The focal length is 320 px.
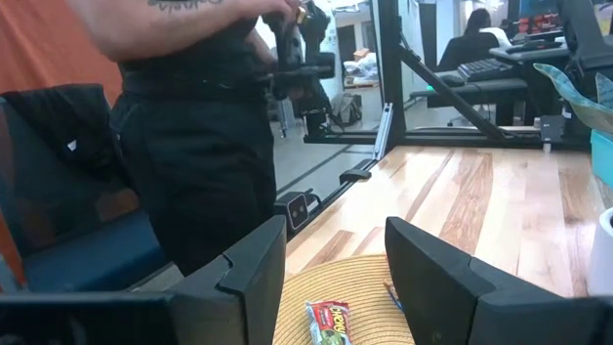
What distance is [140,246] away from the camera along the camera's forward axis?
1.141 m

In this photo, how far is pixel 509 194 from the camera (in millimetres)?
493

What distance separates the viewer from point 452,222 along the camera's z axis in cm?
43.9

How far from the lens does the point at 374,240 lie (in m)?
0.425

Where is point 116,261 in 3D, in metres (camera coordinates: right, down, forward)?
(-0.641, 0.300, 1.062)

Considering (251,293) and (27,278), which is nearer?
(251,293)

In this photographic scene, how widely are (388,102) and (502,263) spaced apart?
1.667 ft

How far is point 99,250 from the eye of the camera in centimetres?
115.8

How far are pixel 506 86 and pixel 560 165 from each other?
0.593m

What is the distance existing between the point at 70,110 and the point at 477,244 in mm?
1488

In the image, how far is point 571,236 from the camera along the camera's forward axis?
373 mm

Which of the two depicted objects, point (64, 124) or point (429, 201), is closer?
point (429, 201)

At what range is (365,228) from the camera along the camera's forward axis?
1.504ft

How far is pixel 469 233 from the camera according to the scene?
410 mm

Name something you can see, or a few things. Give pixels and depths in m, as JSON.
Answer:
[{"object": "person", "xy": [188, 122], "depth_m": 0.473}]

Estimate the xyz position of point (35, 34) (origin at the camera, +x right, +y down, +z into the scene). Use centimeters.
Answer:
(-116.7, -59.3, 135.8)

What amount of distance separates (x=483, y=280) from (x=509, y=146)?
2.392 feet

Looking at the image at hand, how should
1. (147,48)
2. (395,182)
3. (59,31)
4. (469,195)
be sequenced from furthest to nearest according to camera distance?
(59,31)
(395,182)
(469,195)
(147,48)
